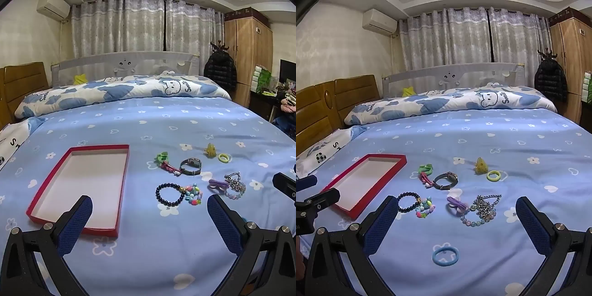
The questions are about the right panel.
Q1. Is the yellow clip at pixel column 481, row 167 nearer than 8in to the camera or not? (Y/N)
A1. N.

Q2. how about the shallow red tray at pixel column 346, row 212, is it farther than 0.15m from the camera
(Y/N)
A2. Y.

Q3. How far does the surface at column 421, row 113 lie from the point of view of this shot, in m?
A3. About 1.12m.

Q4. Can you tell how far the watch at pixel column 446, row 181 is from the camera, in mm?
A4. About 367mm.

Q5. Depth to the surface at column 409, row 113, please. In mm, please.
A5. About 1128mm.

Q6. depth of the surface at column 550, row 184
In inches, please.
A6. About 11in.

